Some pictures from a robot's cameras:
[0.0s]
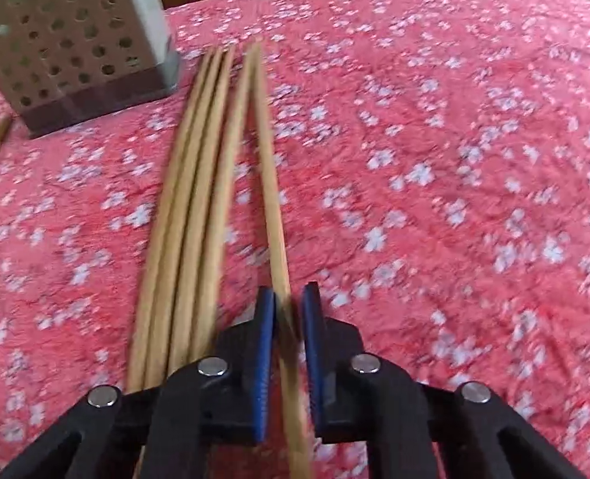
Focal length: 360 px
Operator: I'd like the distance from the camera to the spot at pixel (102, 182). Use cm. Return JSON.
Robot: {"answer_cm": 17.1}
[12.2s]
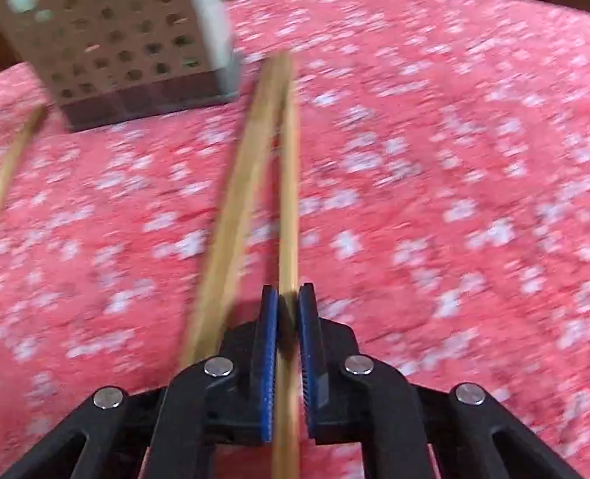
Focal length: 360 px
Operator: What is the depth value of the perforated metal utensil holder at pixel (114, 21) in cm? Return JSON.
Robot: {"answer_cm": 14.0}
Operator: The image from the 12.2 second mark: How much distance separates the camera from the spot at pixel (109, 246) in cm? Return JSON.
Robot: {"answer_cm": 15.0}
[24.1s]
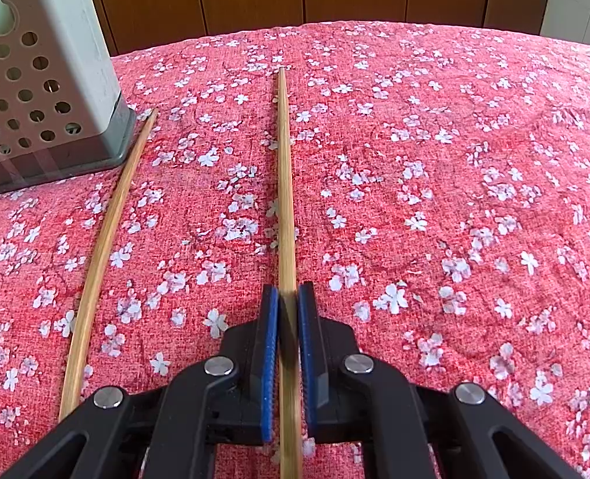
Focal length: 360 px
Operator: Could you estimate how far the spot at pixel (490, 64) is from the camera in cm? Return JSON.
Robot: {"answer_cm": 23.9}
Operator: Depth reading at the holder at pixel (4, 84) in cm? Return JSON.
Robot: {"answer_cm": 12.3}
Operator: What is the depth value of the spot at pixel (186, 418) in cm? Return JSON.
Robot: {"answer_cm": 6.3}
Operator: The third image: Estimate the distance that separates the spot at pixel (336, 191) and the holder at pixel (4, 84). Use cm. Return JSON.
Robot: {"answer_cm": 17.7}
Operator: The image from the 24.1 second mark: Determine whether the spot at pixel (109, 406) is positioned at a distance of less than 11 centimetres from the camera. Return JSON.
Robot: {"answer": true}
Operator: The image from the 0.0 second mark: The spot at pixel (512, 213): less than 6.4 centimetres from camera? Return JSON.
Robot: {"answer": false}
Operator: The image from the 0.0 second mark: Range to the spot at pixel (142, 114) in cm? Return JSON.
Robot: {"answer_cm": 19.8}
